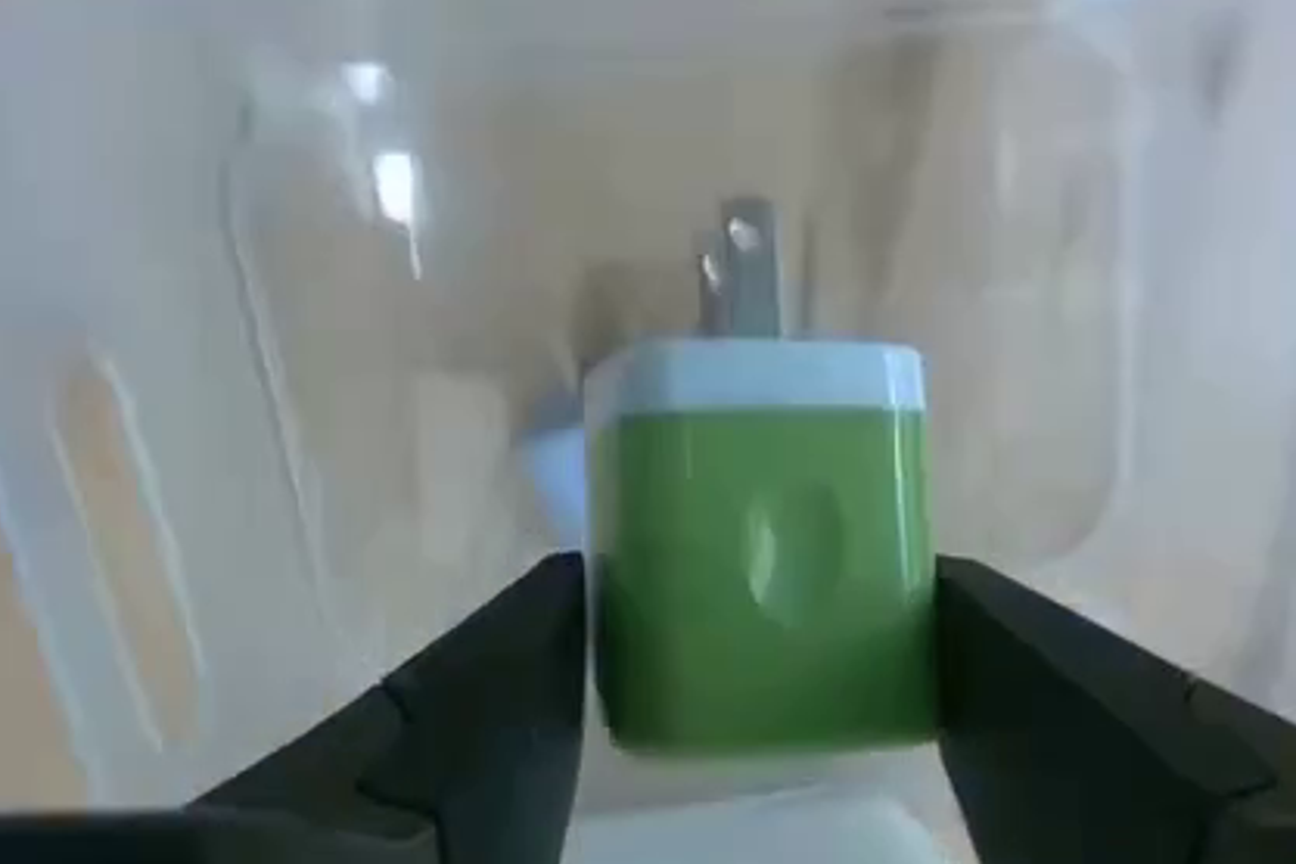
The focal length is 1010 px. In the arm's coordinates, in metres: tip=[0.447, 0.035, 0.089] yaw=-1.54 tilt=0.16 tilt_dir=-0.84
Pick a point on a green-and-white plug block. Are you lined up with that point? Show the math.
Green-and-white plug block: at (759, 542)
Going straight down, the gripper lands at: (779, 612)
Gap right in the image ≈ -0.004 m
Gap up in the image ≈ 0.011 m
Image right, in the arm's axes = (cos(yaw), sin(yaw)) = (cos(-1.54), sin(-1.54)) = (0.031, -1.000)
Image up, in the arm's axes = (-sin(yaw), cos(yaw)) = (1.000, 0.031)
Move = gap right · image right + gap up · image up = -0.004 · (0.031, -1.000) + 0.011 · (1.000, 0.031) = (0.011, 0.004) m
New position = tip + move = (0.447, 0.035) + (0.011, 0.004) = (0.458, 0.039) m
Length of the move = √(0.011² + 0.004²) = 0.012 m
Lined up (within 0.02 m)? 0.012 < 0.02, so yes
